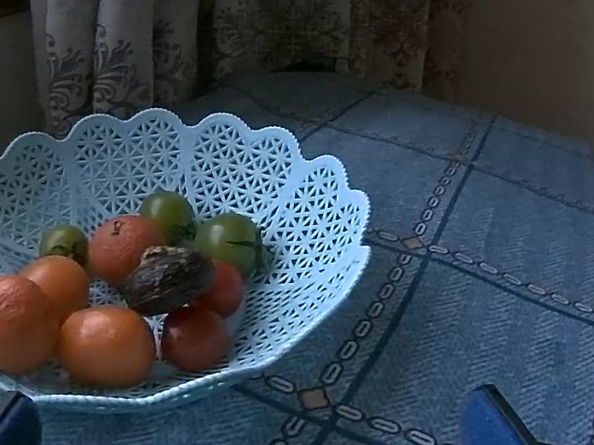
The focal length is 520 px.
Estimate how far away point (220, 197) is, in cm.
30.7
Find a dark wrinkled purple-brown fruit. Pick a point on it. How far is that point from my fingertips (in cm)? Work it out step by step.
Where the fingertips would meet: pixel (254, 387), depth ~ 12.9 cm
Dark wrinkled purple-brown fruit: pixel (167, 280), depth ~ 20.2 cm
Forward = object depth - fingertip depth = 20.2 - 12.9 = 7.3 cm
Right of the fingertips ~ -3.3 cm
Down from the fingertips ~ -2.2 cm
Total distance = sqrt(forward**2 + right**2 + down**2) = sqrt(7.3**2 + (-3.3)**2 + (-2.2)**2) = 8.3 cm
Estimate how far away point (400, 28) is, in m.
0.748
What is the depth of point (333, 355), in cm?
23.2
